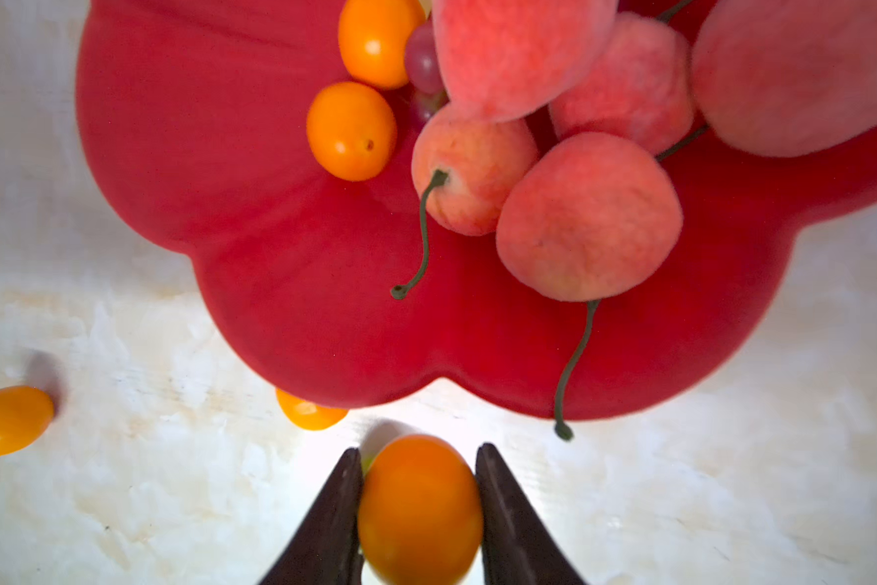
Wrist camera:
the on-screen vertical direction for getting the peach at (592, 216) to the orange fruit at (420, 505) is down
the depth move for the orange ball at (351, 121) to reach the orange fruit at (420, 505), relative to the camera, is closer
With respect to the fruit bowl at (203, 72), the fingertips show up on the right side of the frame.
